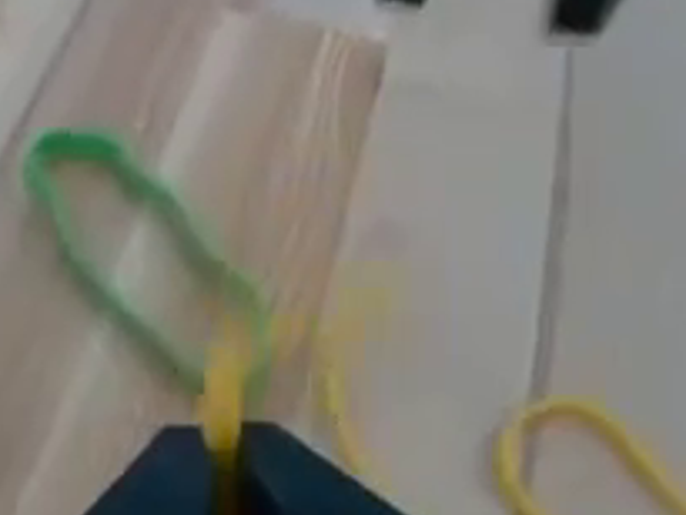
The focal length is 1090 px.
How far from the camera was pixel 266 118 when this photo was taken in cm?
26.2

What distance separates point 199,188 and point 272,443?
150 millimetres

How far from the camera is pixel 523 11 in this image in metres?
0.305

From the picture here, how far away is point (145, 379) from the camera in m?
0.211

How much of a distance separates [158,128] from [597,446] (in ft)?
0.388

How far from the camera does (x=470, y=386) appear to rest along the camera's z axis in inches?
8.90

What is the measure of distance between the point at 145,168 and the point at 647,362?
0.376 feet

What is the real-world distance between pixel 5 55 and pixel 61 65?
0.048 feet

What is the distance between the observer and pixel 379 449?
21.2cm

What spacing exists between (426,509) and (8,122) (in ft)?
0.421

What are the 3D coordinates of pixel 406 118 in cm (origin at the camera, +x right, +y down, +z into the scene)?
(1.4, -3.3, 27.1)

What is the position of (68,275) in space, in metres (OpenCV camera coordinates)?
(-0.058, 0.004, 0.223)

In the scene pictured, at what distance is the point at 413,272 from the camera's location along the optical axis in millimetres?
242

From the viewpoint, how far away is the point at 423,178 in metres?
0.260

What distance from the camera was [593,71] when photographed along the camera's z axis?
0.295 m

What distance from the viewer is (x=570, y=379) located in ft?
0.760

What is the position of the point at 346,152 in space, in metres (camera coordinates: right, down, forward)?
(0.000, -0.025, 0.261)
